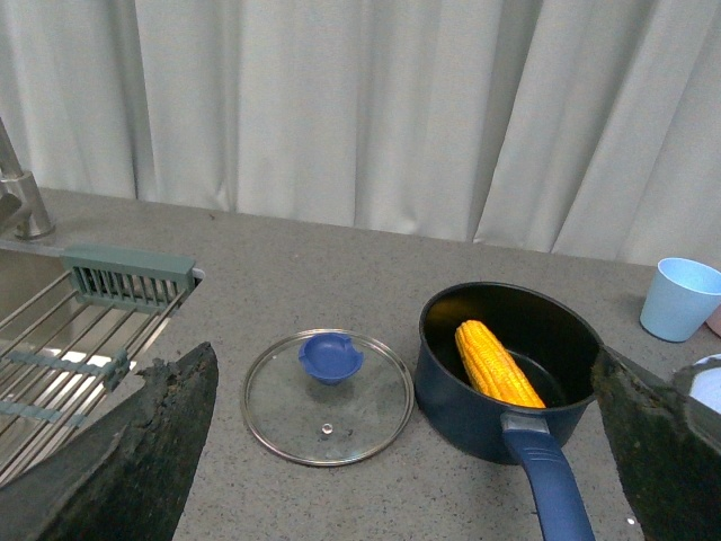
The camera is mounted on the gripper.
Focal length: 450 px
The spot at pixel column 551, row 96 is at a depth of 58 centimetres.
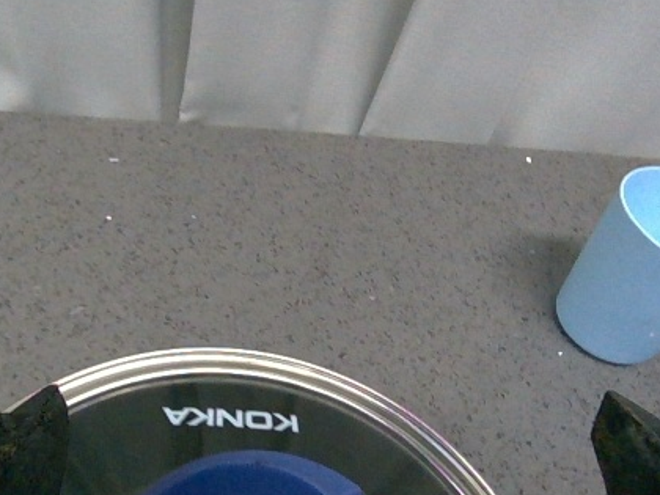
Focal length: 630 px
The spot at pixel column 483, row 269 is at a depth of 37 centimetres.
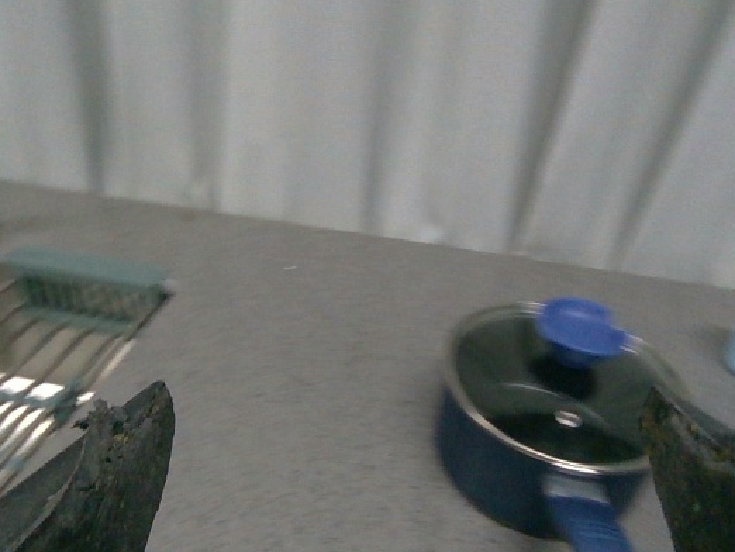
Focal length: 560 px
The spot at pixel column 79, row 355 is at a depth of 60 centimetres.
